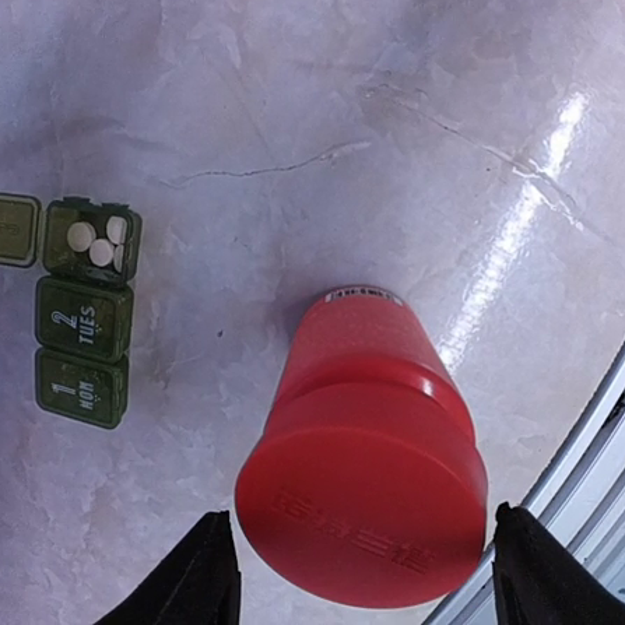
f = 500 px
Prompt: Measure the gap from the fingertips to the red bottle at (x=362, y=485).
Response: The red bottle at (x=362, y=485) is 0.7 in away.

